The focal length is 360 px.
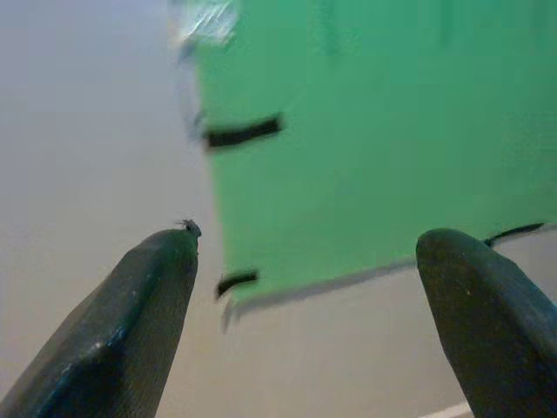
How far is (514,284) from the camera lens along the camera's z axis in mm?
68

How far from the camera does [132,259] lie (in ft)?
0.247

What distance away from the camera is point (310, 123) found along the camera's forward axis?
0.302m

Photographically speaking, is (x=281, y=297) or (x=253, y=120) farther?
(x=281, y=297)

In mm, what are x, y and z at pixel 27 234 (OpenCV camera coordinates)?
(-212, 21, 293)

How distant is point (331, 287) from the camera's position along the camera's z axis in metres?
0.413

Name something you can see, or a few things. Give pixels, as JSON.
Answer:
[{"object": "green panel", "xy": [391, 131]}]

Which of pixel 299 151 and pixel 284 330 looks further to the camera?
pixel 284 330

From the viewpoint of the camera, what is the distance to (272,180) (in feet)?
1.049

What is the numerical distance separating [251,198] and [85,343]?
0.269 meters

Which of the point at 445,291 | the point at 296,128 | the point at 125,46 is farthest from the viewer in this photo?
the point at 296,128

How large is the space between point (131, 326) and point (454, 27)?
0.330m

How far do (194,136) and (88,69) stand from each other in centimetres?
8.5

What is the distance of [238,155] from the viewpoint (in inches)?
11.85

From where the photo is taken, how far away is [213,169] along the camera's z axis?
0.303m

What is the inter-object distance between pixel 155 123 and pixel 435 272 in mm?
245

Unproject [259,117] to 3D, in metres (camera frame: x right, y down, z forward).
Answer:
(-0.019, -0.074, 0.288)

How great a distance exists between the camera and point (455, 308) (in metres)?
0.080
